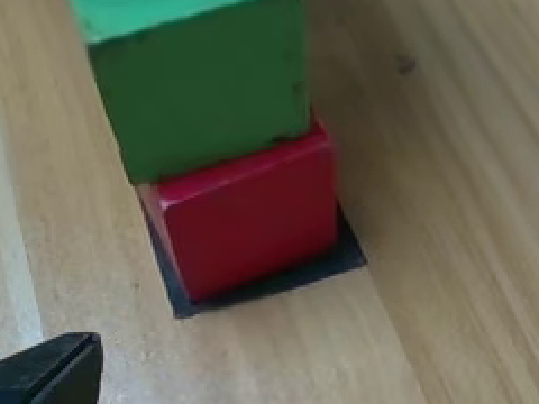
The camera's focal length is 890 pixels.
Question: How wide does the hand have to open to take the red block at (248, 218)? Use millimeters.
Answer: 40 millimeters.

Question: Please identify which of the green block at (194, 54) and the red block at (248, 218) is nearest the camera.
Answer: The green block.

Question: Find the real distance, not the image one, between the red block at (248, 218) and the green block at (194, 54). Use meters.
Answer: 0.044 meters.

